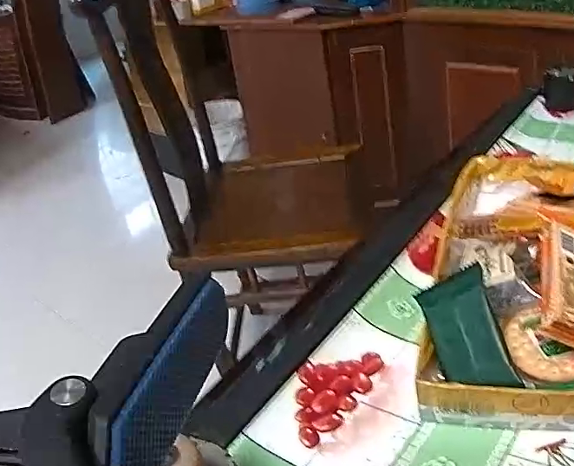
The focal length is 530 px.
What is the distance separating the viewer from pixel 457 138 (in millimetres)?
1567

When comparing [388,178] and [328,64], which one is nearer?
[328,64]

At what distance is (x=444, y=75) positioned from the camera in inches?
58.31

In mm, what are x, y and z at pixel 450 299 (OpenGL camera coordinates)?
(102, -44, -329)

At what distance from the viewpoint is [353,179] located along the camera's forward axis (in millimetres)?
1153

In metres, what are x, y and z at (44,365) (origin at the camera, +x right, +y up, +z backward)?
(-0.761, -0.428, -1.503)

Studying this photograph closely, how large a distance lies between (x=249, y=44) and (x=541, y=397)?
1.597 m

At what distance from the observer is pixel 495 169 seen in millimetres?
495

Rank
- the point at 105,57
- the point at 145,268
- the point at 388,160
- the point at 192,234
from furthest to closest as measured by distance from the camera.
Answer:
the point at 145,268 > the point at 388,160 > the point at 192,234 > the point at 105,57

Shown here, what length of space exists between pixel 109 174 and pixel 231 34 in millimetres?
1220

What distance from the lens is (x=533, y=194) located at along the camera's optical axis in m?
0.457

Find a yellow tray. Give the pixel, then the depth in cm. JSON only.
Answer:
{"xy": [532, 402], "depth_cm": 27.8}

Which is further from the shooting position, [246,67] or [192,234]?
[246,67]

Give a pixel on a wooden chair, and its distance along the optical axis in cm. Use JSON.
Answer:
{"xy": [264, 197], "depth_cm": 116.6}

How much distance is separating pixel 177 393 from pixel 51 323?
5.819 feet

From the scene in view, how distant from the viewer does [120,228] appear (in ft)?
7.025

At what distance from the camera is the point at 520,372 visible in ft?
0.988

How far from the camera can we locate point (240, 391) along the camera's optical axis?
0.371 meters

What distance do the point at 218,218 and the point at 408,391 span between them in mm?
818
